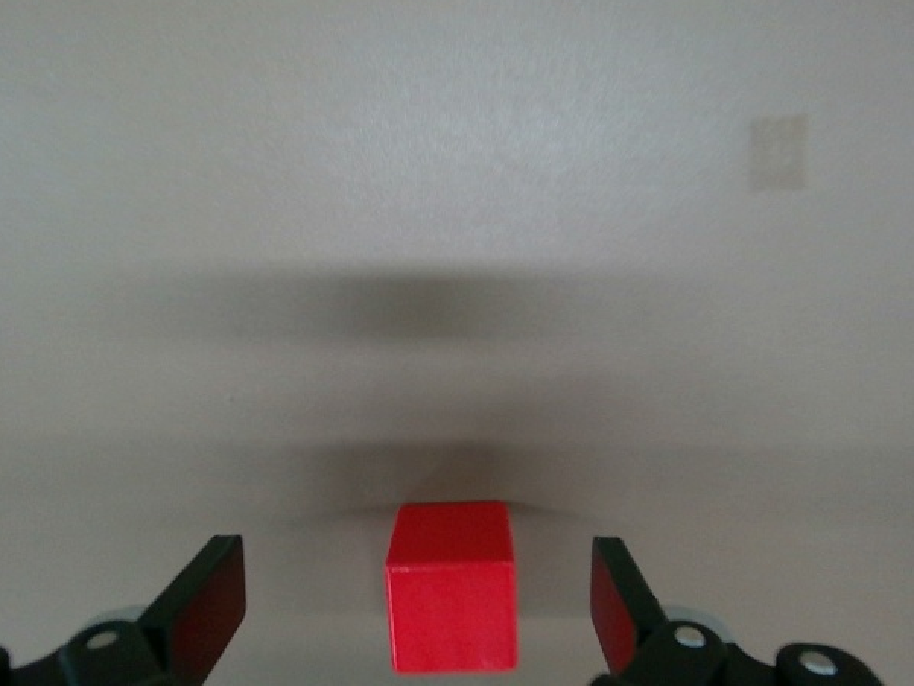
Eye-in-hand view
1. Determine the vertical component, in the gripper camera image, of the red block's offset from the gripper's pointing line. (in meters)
0.033 metres down
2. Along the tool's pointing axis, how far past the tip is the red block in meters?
0.051 metres
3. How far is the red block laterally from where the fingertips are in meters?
0.008 metres to the right
